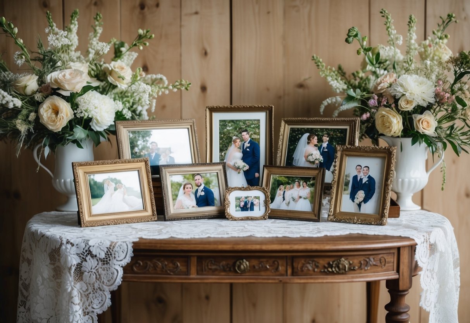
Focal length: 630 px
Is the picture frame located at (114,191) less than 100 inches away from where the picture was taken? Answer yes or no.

yes

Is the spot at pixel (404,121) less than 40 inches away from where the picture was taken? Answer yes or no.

no

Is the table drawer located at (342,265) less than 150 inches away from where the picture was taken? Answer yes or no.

yes

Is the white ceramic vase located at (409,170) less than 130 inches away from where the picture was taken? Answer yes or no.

yes

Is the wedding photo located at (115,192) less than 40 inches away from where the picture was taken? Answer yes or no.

no

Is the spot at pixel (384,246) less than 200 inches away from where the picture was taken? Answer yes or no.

yes

